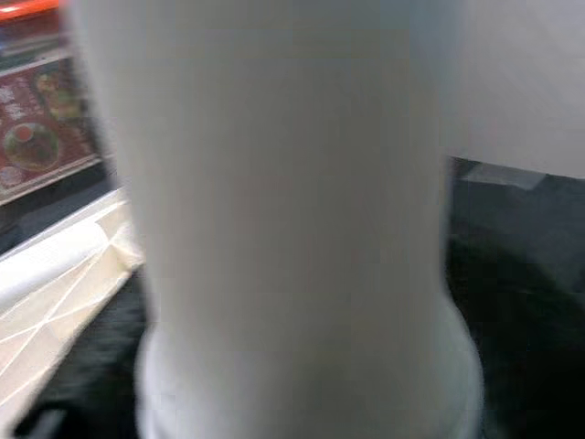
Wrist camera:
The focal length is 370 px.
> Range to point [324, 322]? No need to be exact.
The camera is 6 cm from point [324, 322].
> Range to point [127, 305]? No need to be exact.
The camera is 6 cm from point [127, 305].
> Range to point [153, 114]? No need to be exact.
The camera is 9 cm from point [153, 114].
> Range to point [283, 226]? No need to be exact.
The camera is 6 cm from point [283, 226].
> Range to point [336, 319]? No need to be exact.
The camera is 6 cm from point [336, 319].
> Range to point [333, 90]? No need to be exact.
The camera is 5 cm from point [333, 90].
